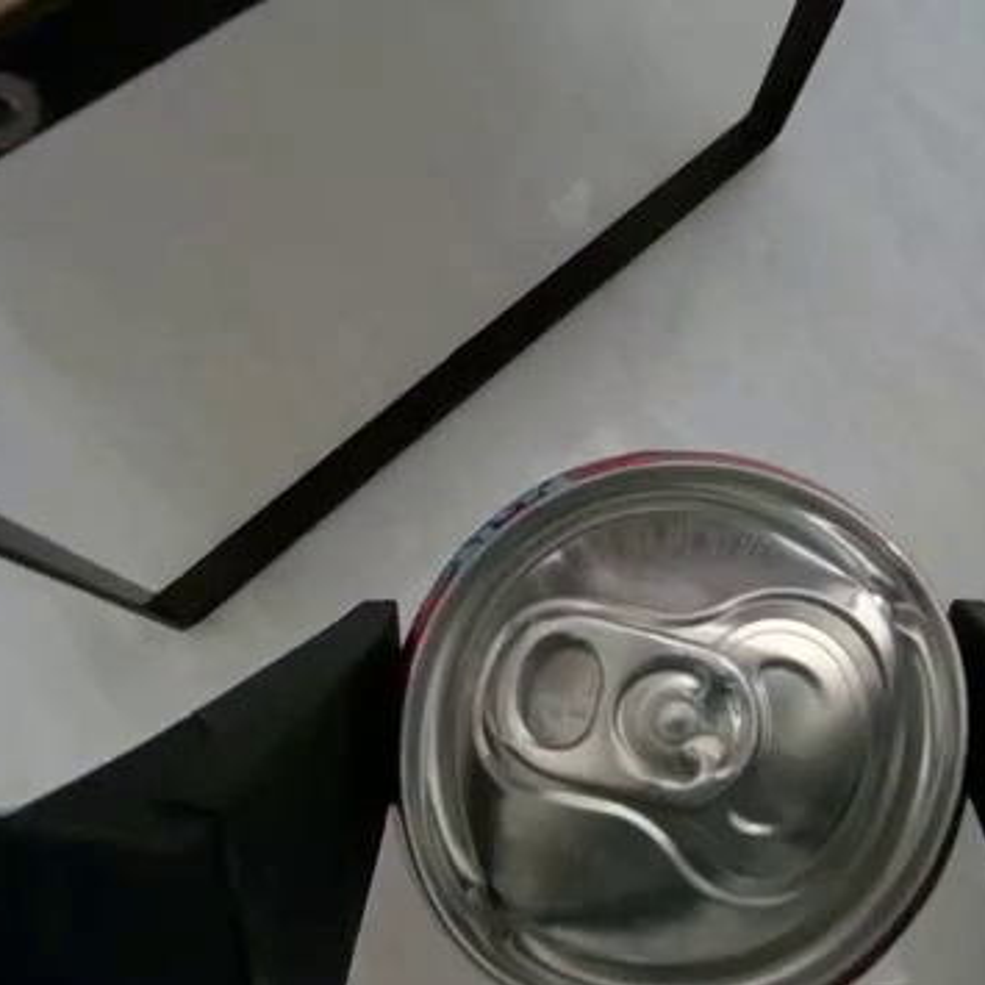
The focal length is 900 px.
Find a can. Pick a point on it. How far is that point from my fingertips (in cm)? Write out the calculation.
Where the fingertips would meet: at (687, 654), depth ≈ 10.9 cm
Can: at (689, 711), depth ≈ 8.4 cm
Ahead = object depth - fingertip depth = 8.4 - 10.9 = -2.5 cm
Right of the fingertips ≈ -0.2 cm
Down from the fingertips ≈ 0.1 cm
Distance = √(ahead² + right² + down²) = √((-2.5)² + (-0.2)² + 0.1²) = 2.5 cm
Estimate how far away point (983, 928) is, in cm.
19.6
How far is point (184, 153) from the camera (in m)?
0.22
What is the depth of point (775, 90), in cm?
23.4
